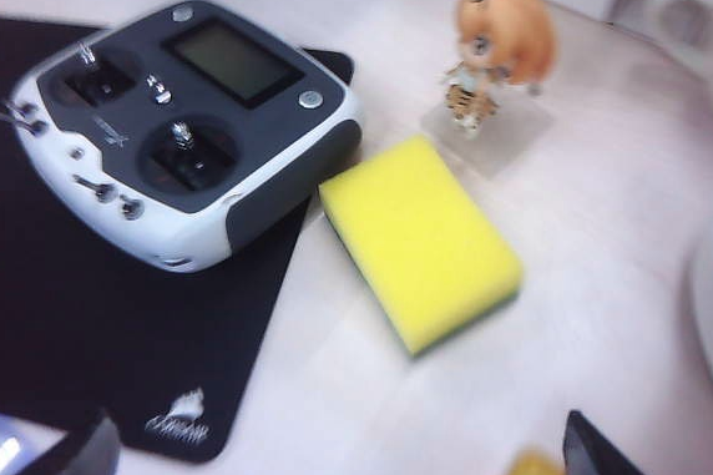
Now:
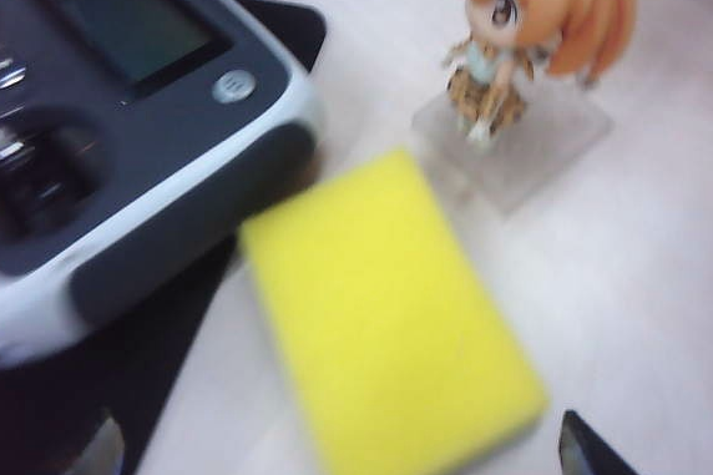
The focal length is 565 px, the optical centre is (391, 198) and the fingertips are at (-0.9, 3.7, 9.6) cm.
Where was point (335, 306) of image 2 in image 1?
[389, 227]
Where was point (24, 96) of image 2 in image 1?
[176, 107]
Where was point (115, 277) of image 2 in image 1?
[248, 215]
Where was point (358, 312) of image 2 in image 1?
[404, 229]
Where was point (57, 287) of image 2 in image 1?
[221, 217]
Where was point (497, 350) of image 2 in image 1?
[493, 243]
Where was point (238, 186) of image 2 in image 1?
[318, 160]
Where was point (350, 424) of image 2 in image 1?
[407, 290]
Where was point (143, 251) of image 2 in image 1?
[265, 199]
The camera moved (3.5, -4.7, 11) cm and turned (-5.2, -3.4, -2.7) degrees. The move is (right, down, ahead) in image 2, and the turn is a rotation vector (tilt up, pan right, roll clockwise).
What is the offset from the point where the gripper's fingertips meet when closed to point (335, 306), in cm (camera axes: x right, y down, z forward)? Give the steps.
Match in image 1: (389, 227)
Lens distortion: small
With the camera's turn undone = (389, 227) rotated by (5.2, 3.4, 2.7) degrees = (422, 176)
Parallax in y = 176 − 306 = -130 px
Pixels from centre = 176 − 198 = -22 px
Depth = (focal length × move down − pixels from centre × move ahead) ÷ parallax = (565 × (-4.7) − (-22) × 11) ÷ (-130) = (-2655.5 − (-242)) ÷ (-130) = -2413.5 ÷ (-130) = 18.6 cm
Right of the camera = (x − centre x) × depth ÷ focal length = (335 − 391) × 18.6 ÷ 565 = -1.8 cm
Down from the camera = (y − centre y) × depth ÷ focal length = (306 − 198) × 18.6 ÷ 565 = 3.6 cm
From the fingertips = (right, down, depth) − fingertips = (-1.8, 3.6, 18.6) − (-0.9, 3.7, 9.6) = (-0.9, -0.1, 9.0) cm
Between the fingers? no
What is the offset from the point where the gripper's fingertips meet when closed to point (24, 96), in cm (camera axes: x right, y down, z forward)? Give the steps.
Match in image 1: (176, 107)
Lens distortion: small
With the camera's turn undone = (176, 107) rotated by (5.2, 3.4, 2.7) degrees = (215, 47)
Parallax in x = 215 − 24 = 191 px
Pixels from centre = 215 − 391 = -176 px
Depth = (focal length × move right − pixels from centre × move ahead) ÷ parallax = (565 × 3.5 − (-176) × 11) ÷ 191 = (1977.5 − (-1936)) ÷ 191 = 3913.5 ÷ 191 = 20.5 cm
Right of the camera = (x − centre x) × depth ÷ focal length = (24 − 391) × 20.5 ÷ 565 = -13.3 cm
Down from the camera = (y − centre y) × depth ÷ focal length = (96 − 198) × 20.5 ÷ 565 = -3.7 cm
From the fingertips = (right, down, depth) − fingertips = (-13.3, -3.7, 20.5) − (-0.9, 3.7, 9.6) = (-12.4, -7.4, 10.9) cm
Between the fingers? no
